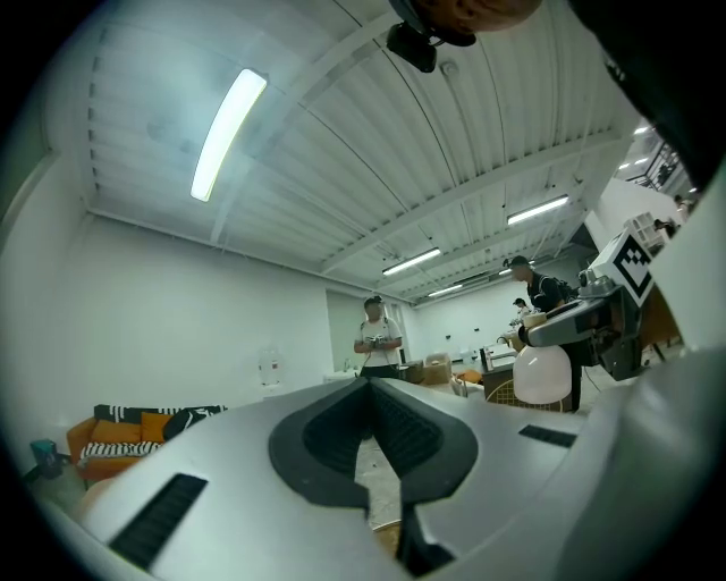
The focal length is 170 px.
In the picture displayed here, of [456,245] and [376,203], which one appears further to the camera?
[456,245]

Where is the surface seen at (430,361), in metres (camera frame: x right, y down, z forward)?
(1.761, 1.969, 4.443)

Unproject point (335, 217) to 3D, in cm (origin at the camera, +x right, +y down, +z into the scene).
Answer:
(-43.8, -100.9, 222.1)

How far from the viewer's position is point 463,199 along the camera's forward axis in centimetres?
189.1

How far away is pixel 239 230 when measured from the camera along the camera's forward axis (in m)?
2.030

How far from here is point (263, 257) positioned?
2.421 metres

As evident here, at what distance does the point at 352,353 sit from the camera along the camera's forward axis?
3.561 metres

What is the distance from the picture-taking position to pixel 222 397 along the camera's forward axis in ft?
4.923

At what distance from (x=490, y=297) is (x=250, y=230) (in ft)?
20.636

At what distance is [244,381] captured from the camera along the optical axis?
5.854ft

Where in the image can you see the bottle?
[541,373]

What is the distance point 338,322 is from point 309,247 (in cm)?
164.5

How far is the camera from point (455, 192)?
1915mm

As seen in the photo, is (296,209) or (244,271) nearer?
(296,209)

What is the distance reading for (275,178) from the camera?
4.859 ft

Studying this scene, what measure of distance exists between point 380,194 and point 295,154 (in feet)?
3.510

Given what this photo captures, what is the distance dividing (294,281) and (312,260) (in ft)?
1.802

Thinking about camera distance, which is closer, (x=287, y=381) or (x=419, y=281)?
(x=287, y=381)
